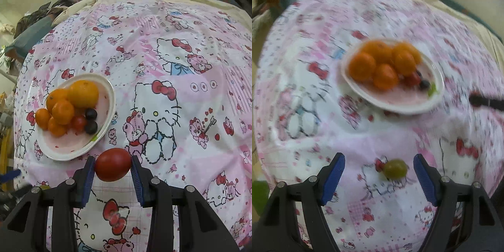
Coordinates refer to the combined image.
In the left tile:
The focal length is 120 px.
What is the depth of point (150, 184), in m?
0.071
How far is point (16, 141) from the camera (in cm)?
28.5
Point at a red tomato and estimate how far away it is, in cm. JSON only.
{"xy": [113, 164], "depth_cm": 11.0}
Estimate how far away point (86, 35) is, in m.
0.327
